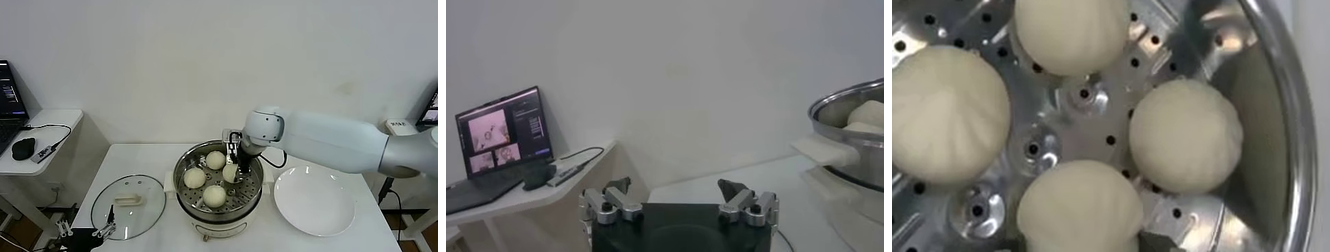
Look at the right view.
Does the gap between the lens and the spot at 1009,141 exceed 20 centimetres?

yep

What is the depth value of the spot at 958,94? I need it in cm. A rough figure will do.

Somewhere near 20 centimetres.

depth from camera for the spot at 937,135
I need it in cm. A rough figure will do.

Somewhere near 20 centimetres.

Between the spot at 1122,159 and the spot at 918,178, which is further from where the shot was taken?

That would be the spot at 1122,159.

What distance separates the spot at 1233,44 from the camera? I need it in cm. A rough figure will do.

Maybe 28 centimetres.

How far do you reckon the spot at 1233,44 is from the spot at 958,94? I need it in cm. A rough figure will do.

18 centimetres

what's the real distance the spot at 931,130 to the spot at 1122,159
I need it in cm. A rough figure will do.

Roughly 13 centimetres in a straight line.

